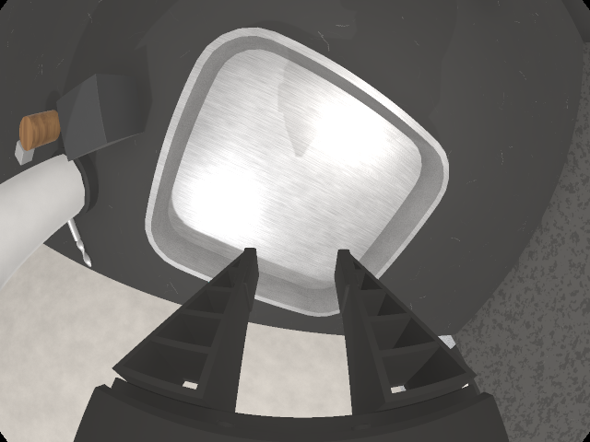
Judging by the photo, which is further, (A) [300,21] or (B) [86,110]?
(A) [300,21]

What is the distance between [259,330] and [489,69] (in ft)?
2.398

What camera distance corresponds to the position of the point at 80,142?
117 mm

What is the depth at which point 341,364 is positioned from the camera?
55.5 cm

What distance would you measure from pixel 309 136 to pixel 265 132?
0.039 metres

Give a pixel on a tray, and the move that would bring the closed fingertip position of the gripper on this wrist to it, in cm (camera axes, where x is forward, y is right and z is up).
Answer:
(289, 170), offset (8.0, -0.6, 6.9)

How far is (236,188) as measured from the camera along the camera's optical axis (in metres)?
0.206

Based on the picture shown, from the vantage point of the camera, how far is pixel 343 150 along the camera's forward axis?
194 mm

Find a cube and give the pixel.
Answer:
(99,113)

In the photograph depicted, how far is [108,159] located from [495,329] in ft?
2.313

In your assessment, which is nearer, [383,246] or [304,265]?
[383,246]

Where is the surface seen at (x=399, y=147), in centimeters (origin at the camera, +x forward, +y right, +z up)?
(19.4, 10.1, 7.1)

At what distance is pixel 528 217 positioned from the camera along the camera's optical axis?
0.831 ft

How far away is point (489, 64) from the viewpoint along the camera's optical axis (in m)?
0.146

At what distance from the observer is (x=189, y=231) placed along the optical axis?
22.5 centimetres

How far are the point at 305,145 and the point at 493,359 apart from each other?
545 millimetres

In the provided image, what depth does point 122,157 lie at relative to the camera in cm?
18.2

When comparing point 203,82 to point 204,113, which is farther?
point 204,113

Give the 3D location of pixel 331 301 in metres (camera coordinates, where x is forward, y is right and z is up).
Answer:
(0.253, 0.043, -0.095)
